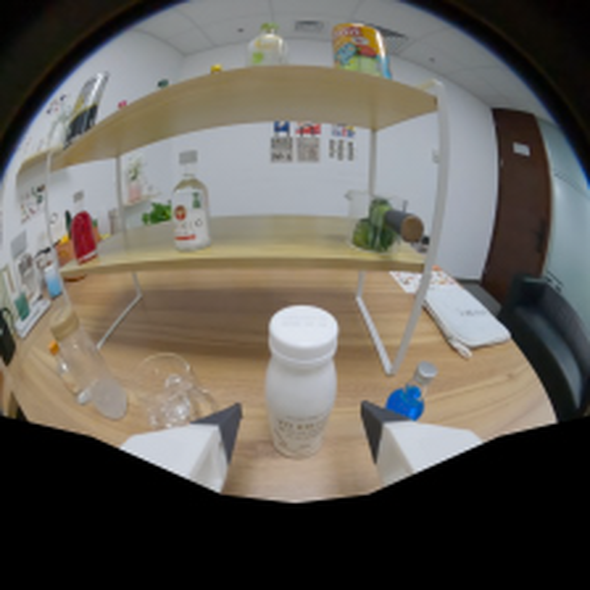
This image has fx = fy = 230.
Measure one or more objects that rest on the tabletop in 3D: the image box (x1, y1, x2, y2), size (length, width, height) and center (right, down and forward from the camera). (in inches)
white plastic bottle: [266, 306, 337, 458], [1.7, 1.4, 6.0], [0.1, 3.3, 6.2] in

